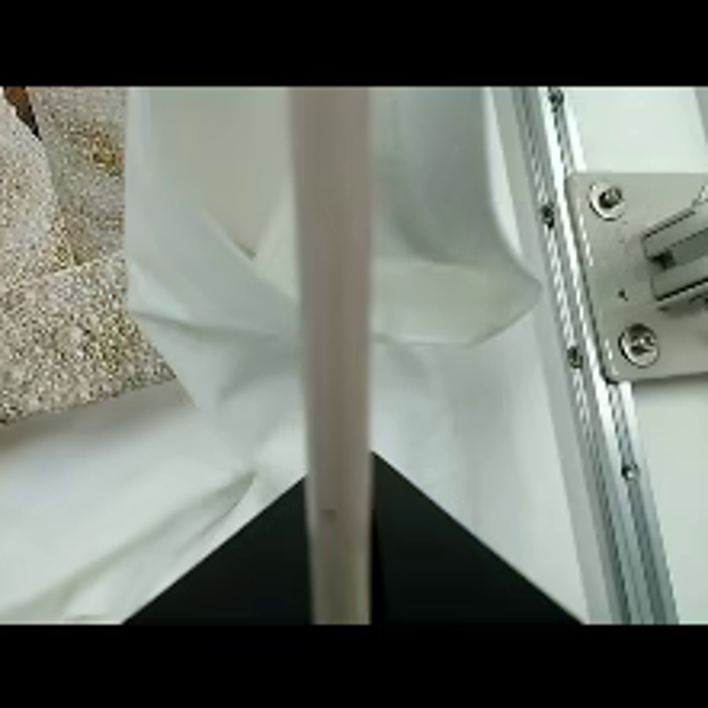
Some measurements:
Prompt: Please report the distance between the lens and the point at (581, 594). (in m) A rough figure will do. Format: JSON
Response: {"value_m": 0.34}

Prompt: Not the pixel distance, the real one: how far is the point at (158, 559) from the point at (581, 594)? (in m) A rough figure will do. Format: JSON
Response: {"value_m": 0.18}

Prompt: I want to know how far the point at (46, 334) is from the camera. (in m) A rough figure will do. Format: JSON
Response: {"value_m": 0.26}

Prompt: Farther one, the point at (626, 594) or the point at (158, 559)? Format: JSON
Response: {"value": "point at (626, 594)"}

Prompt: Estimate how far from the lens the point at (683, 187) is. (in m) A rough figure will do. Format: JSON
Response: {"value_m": 0.39}

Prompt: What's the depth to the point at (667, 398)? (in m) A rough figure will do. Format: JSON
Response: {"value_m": 0.38}

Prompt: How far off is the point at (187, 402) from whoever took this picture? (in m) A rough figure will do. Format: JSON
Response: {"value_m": 0.29}

